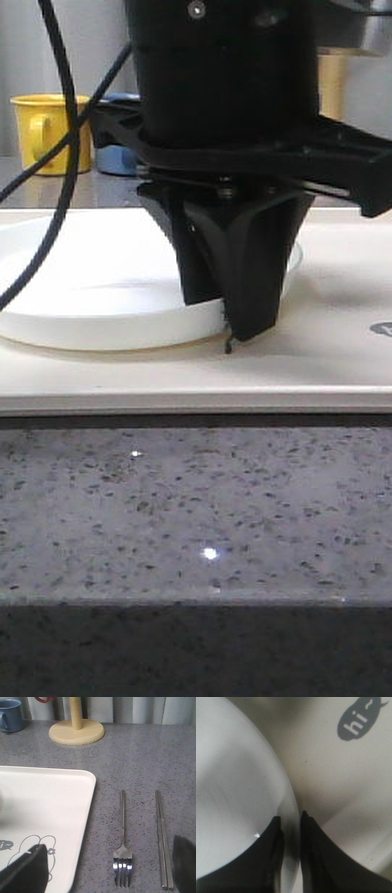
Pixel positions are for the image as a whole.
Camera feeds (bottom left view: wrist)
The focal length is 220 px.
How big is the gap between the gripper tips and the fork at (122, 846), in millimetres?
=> 185 mm
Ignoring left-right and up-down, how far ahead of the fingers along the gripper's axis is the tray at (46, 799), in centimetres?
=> 25.8 cm
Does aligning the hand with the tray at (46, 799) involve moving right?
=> no
